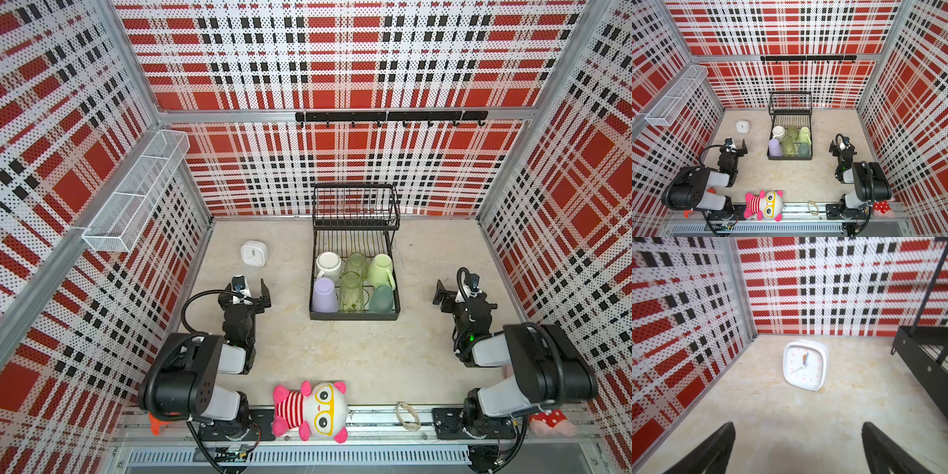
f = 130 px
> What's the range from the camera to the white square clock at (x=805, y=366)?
Roughly 266 mm
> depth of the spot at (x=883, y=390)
Roughly 262 mm
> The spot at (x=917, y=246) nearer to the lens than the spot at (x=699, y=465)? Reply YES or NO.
NO
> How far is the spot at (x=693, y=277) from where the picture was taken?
Roughly 336 mm
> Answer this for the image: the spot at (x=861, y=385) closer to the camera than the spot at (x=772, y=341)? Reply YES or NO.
YES
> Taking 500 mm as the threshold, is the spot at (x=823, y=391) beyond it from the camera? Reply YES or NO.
NO
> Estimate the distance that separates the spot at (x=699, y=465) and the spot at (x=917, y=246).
Roughly 574 mm
